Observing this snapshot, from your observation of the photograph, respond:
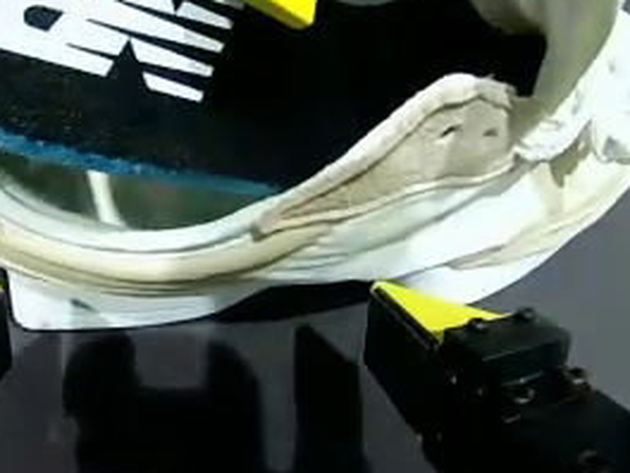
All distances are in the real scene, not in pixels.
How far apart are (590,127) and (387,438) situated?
0.122 meters

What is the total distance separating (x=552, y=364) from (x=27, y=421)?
0.164m

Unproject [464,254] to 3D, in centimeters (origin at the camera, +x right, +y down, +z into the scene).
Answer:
(4.4, 0.7, 14.6)

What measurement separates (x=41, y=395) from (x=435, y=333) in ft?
0.448

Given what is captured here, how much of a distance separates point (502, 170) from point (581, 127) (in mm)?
26

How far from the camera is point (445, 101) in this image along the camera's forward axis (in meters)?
0.081

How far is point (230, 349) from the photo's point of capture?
0.176 m

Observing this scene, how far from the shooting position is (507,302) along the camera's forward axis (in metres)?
0.197

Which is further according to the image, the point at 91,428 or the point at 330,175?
the point at 91,428

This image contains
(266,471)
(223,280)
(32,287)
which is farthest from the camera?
(266,471)

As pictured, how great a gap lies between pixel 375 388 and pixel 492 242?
68 millimetres

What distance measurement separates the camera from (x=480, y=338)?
0.296 feet

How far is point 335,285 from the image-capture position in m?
0.188

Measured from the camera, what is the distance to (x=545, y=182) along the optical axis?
14.8 centimetres

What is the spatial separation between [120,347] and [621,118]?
0.176 m

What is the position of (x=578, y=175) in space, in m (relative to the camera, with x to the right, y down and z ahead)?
(0.089, -0.014, 0.153)

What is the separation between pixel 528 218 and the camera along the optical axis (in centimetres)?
15.0

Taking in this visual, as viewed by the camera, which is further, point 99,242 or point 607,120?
point 607,120

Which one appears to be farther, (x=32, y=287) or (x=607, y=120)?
(x=32, y=287)

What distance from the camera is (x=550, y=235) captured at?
16.2cm

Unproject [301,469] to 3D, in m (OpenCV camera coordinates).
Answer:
(0.000, 0.084, 0.169)

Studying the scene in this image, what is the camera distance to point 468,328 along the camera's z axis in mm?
95

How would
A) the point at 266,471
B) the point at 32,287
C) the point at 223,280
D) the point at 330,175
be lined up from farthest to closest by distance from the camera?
1. the point at 266,471
2. the point at 32,287
3. the point at 223,280
4. the point at 330,175
